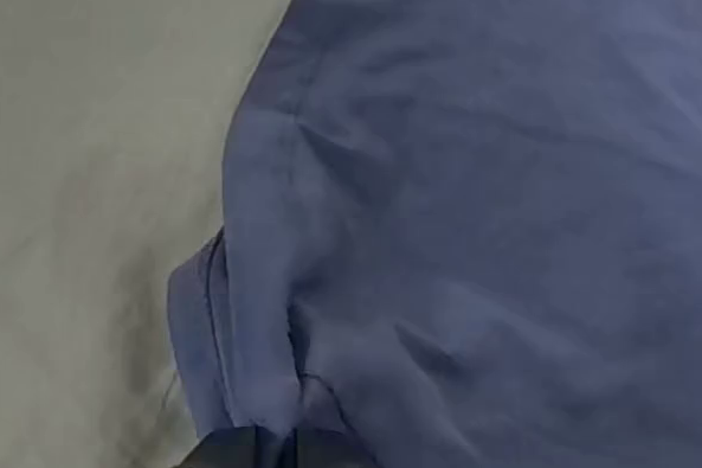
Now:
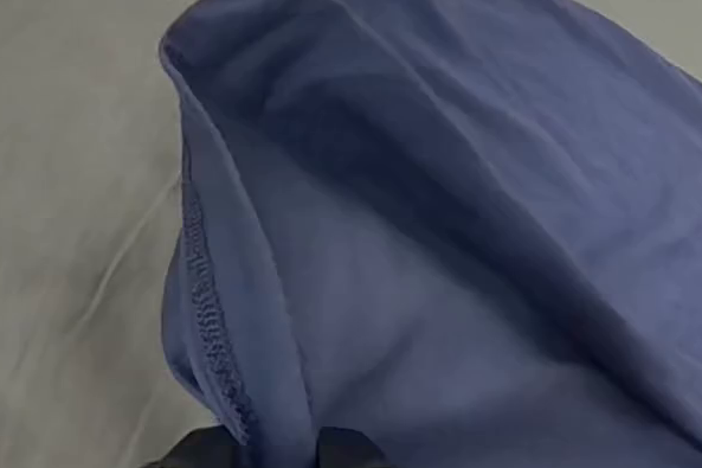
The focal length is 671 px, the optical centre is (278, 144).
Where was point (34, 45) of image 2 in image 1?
out of view
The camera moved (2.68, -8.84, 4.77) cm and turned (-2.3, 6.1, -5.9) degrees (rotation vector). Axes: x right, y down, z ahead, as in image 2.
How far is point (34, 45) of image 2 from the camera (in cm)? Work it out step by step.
In image 1: out of view, so can't triangulate
Estimated depth ≈ 23.0 cm
